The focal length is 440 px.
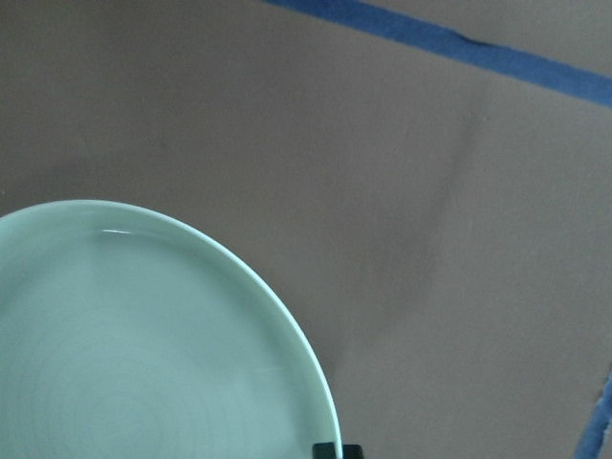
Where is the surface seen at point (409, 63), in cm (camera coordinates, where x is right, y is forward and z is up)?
(4.0, 17.0, 6.4)

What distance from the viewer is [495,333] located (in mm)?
175

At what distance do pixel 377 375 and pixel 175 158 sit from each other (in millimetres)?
120

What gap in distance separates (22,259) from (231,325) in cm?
8.6

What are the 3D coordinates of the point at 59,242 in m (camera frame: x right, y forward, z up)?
(-0.096, 0.174, -0.004)

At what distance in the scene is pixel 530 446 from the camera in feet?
0.58

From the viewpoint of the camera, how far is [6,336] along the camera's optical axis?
177 mm

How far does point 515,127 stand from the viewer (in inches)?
6.63

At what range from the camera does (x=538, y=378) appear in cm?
17.5

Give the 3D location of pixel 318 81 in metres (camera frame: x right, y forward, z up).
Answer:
(0.005, 0.173, 0.058)

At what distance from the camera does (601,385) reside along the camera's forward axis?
174 millimetres

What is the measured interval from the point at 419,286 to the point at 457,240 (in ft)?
0.08

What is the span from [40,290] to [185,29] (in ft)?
0.39

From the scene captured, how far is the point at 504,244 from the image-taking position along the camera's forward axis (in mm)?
172

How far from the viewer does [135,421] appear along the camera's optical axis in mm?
177

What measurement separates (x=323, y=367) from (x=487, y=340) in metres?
0.07

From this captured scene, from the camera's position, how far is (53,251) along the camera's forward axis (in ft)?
0.57

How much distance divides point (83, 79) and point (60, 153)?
0.105ft
